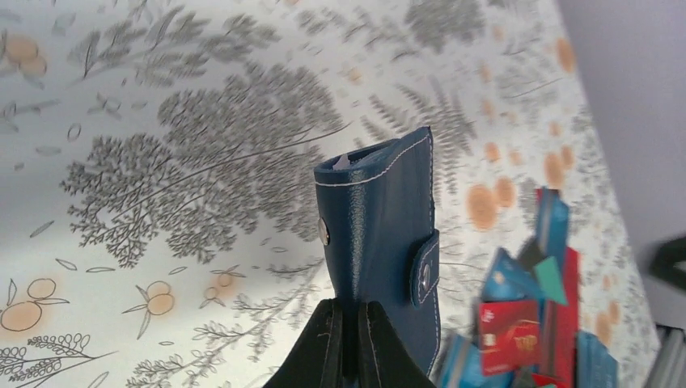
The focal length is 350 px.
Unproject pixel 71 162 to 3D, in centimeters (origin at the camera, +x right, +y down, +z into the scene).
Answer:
(-11.6, -1.3, 14.8)

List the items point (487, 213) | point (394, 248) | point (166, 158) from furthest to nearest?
point (487, 213), point (166, 158), point (394, 248)

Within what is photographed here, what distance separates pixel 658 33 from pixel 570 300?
0.369 metres

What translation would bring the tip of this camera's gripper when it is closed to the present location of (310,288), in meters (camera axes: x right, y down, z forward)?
(-0.022, 0.021, 0.107)

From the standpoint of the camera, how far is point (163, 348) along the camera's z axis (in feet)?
0.516

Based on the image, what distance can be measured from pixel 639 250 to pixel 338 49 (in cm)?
53.4

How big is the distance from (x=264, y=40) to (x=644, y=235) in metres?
0.608

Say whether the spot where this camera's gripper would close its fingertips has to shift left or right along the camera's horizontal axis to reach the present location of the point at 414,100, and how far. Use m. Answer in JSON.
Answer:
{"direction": "right", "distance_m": 0.053}

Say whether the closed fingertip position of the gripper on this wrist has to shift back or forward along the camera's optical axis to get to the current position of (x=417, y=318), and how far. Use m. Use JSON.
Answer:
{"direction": "forward", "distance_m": 0.036}

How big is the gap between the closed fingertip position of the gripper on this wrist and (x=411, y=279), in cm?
3.2

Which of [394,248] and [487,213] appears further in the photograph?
[487,213]

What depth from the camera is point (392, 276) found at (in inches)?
4.23

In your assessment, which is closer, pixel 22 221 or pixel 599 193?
pixel 22 221

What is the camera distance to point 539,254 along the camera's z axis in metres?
0.340

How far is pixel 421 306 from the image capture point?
0.429 ft

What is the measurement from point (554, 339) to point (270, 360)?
28.1 cm

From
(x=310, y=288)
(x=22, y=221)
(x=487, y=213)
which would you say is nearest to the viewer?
(x=22, y=221)

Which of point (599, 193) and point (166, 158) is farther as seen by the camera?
point (599, 193)

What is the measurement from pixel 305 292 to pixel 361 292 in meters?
0.120

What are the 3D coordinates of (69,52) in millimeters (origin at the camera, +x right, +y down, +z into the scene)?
(-121, -62, 153)

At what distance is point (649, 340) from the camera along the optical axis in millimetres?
472

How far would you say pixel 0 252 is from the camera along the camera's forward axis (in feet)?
0.433

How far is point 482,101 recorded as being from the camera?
0.328m

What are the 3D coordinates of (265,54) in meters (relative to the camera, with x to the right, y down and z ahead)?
(-0.047, -0.082, 0.207)

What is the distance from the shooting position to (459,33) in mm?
322

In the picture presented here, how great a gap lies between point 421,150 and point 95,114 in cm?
14.4

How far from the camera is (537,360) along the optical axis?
30.7 centimetres
